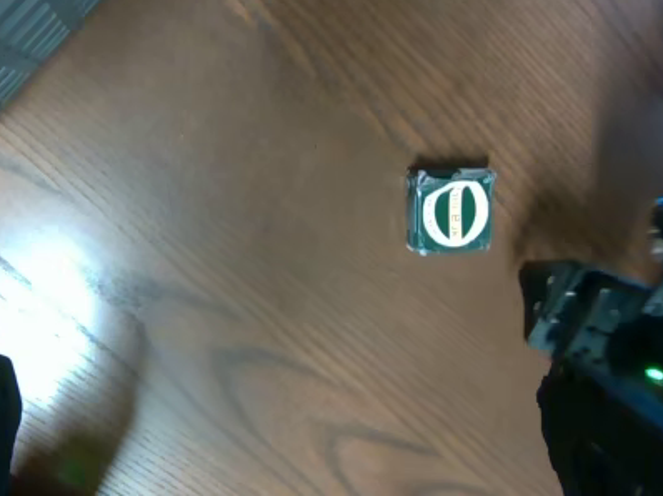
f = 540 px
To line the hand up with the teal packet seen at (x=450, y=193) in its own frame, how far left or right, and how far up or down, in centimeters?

right 13.4 cm; down 10.7 cm

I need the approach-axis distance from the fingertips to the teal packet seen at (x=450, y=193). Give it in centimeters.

30.1 cm

